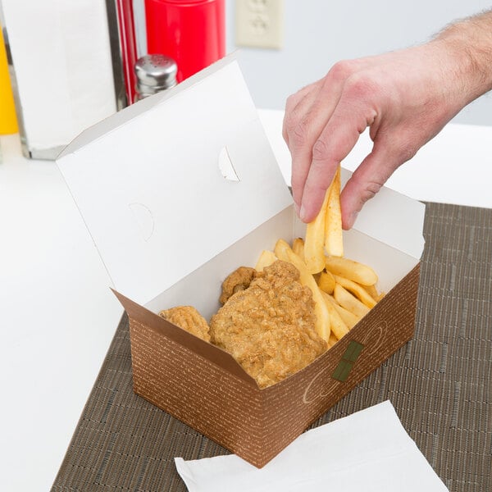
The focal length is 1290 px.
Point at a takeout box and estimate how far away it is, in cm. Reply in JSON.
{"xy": [209, 227], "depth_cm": 91.5}
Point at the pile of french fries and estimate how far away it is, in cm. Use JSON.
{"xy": [329, 271], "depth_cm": 93.3}
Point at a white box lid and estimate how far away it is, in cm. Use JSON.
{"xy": [175, 179], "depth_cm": 89.4}
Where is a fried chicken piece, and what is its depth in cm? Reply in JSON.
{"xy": [269, 325], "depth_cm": 84.1}
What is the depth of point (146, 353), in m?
0.845
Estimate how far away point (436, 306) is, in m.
0.946
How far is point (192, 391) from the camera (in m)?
0.831
